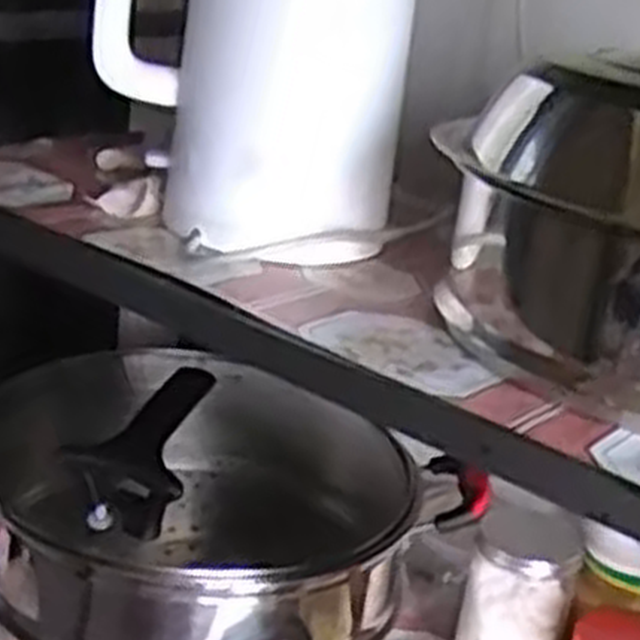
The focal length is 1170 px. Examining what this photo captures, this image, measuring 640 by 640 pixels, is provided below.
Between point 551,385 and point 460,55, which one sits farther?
point 460,55

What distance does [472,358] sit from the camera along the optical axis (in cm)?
63.0

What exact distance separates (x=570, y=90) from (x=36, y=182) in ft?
1.34

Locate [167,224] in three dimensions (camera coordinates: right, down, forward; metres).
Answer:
(-0.103, -0.064, 0.789)

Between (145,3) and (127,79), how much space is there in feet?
0.80

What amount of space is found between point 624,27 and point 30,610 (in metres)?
0.64

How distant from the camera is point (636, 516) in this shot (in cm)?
51.3

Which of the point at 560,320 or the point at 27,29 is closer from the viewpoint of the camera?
the point at 560,320

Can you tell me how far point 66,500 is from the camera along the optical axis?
3.307 ft

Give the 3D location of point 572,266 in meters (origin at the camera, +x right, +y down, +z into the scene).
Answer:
(0.132, -0.028, 0.614)

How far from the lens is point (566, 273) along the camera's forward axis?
0.62 m

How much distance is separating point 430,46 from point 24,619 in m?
0.56

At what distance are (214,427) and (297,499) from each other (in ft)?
0.32

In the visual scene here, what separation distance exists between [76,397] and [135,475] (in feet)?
0.99

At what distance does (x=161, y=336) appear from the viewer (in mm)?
1076

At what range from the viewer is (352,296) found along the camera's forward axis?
707 millimetres

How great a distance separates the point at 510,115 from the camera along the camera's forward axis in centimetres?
63.1

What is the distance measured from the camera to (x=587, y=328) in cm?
62.3

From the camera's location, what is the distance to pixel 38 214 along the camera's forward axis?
78.6 centimetres

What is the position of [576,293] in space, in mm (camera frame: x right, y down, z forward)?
(135, -14, 617)
